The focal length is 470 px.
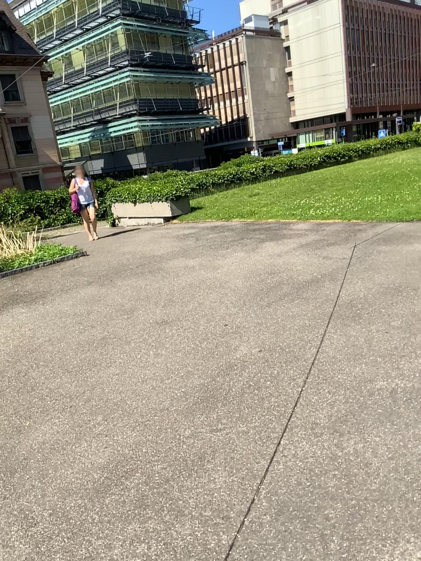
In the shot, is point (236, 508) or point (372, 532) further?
point (236, 508)

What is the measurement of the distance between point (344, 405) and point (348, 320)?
1.21m

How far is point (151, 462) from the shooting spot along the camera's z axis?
2279 millimetres

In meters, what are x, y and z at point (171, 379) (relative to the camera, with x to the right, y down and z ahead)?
(-0.26, 0.70, 3.11)

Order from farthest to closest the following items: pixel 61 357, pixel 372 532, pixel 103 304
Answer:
pixel 103 304
pixel 61 357
pixel 372 532

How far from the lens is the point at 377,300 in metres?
3.90

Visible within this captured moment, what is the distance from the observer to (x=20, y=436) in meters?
2.72

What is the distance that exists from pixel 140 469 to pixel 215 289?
9.00 ft

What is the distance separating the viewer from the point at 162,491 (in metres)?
2.07

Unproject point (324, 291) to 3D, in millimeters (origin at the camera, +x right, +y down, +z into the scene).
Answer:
(1065, 159, 4312)

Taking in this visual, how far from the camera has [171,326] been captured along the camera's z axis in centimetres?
405

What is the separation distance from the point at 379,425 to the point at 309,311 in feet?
5.50

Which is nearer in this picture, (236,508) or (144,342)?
(236,508)

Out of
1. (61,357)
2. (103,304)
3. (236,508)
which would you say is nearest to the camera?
(236,508)

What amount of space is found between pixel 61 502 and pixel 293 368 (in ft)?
5.09

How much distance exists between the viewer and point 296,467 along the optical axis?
6.82 feet

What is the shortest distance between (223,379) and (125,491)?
1.05m

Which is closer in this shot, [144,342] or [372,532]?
[372,532]

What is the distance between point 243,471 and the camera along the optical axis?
2104mm

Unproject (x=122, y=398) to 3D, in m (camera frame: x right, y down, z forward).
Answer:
(-0.55, 0.79, 2.94)

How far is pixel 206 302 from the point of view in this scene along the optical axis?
4.50 meters

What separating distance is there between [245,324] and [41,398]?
5.42ft

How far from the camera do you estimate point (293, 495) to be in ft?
6.28
